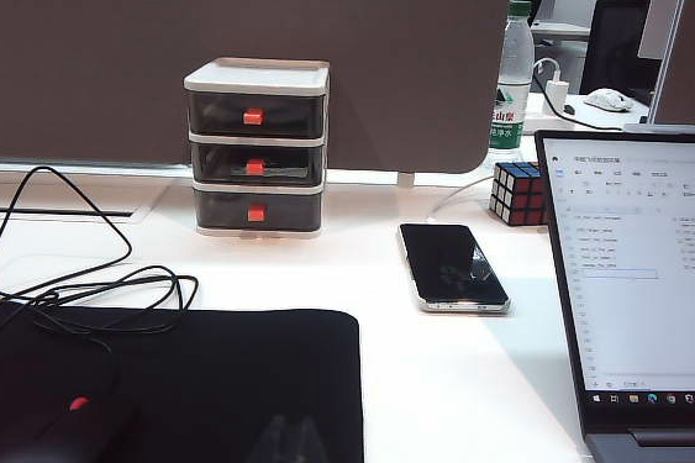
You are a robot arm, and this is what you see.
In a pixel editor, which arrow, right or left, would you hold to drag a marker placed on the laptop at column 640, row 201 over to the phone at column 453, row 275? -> Left
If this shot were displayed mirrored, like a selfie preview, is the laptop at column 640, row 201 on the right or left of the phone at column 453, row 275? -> Left
